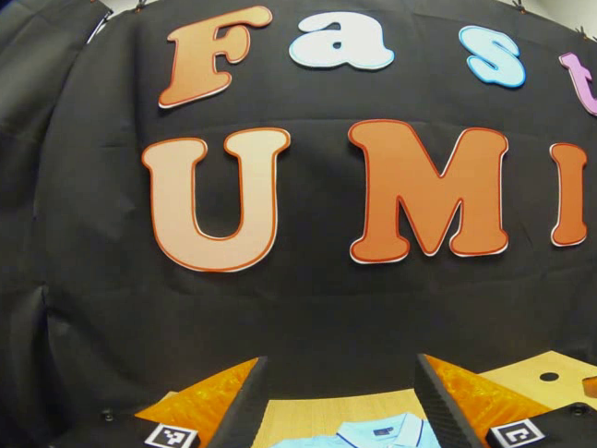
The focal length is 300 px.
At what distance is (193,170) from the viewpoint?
0.590 m

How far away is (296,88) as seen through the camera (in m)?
0.574

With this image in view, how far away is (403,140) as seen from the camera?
1.797 feet

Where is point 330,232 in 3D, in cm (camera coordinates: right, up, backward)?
(6.3, -1.8, -57.8)

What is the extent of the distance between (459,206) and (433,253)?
126 mm

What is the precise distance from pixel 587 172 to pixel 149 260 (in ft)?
3.804

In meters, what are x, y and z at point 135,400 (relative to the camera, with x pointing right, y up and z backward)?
(-0.474, -0.527, -0.577)

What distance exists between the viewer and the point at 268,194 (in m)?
0.574

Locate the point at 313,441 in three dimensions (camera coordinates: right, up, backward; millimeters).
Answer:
(8, -451, -405)

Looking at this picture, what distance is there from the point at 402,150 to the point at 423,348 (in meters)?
0.507

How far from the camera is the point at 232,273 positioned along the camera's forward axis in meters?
0.599

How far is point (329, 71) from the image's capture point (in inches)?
22.38

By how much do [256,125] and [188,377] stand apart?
689 mm

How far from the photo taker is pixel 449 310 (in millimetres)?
572

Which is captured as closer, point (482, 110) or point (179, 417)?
point (179, 417)

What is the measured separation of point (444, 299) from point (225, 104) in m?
0.686

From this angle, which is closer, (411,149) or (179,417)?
(179,417)

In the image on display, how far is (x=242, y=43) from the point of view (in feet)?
1.934

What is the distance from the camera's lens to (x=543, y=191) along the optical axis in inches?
20.53

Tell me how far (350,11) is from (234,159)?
53.3 centimetres
